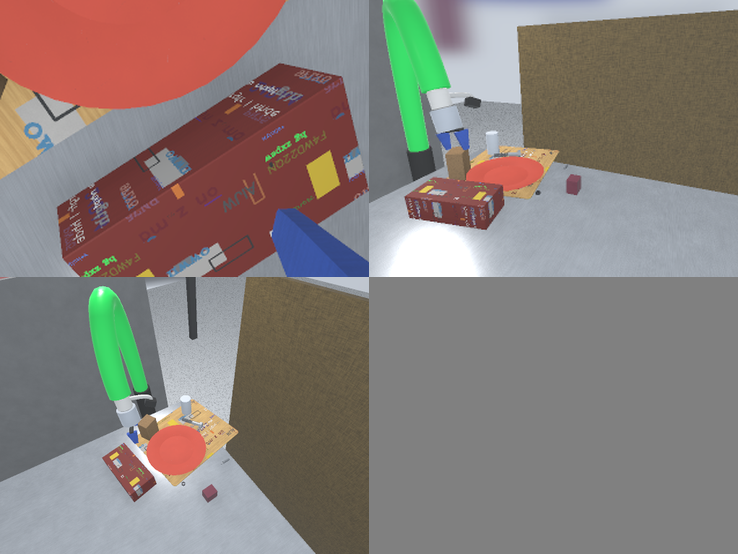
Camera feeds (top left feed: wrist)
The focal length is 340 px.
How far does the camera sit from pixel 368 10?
0.963ft

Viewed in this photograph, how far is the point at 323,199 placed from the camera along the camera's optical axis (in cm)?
25.8

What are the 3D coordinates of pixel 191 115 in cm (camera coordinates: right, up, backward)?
(0.4, 1.7, -26.4)

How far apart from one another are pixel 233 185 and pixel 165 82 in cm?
8.0

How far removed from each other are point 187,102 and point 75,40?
9.5 centimetres

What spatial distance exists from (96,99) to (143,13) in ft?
0.205

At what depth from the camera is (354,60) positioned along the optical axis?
1.004ft

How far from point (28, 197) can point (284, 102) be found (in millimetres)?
188

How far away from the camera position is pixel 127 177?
9.26 inches

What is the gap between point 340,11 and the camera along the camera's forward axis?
0.931 feet

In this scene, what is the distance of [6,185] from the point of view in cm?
22.4

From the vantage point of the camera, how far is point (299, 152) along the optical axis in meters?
0.234

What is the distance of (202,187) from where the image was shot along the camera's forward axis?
0.701 ft

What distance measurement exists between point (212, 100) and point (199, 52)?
0.046 meters

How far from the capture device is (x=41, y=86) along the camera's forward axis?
195mm

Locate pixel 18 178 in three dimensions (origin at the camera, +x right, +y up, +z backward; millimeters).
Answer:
(-118, -29, -226)

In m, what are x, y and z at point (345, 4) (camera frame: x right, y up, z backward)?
(0.120, 0.101, -0.283)
